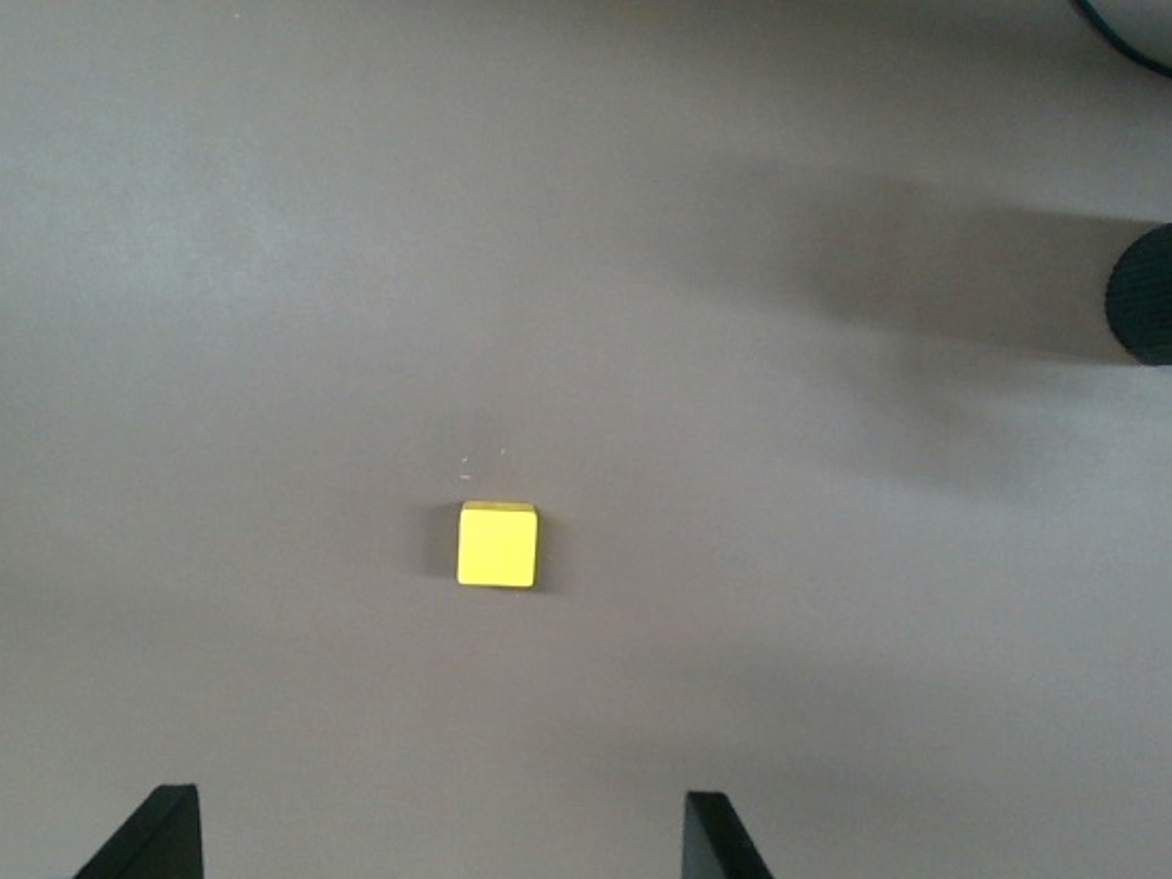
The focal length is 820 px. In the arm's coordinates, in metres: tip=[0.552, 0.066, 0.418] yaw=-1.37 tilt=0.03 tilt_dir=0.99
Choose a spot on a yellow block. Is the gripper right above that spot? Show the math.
Yellow block: pixel (495, 550)
Where the gripper would land: (493, 548)
Offset right in the image ≈ 0.002 m
Offset up in the image ≈ -0.001 m
Image right, in the arm's axes = (cos(yaw), sin(yaw)) = (cos(-1.37), sin(-1.37)) = (0.199, -0.980)
Image up, in the arm's axes = (-sin(yaw), cos(yaw)) = (0.980, 0.199)
Move = offset right × image right + offset up × image up = 0.002 × (0.199, -0.980) + (-0.001) × (0.980, 0.199) = (-0.001, -0.002) m
New position = tip + move = (0.552, 0.066) + (-0.001, -0.002) = (0.551, 0.064) m
Distance to move = √((-0.001)² + (-0.002)²) = 0.002 m
Lined up (within 0.02 m)? 0.002 < 0.02, so yes
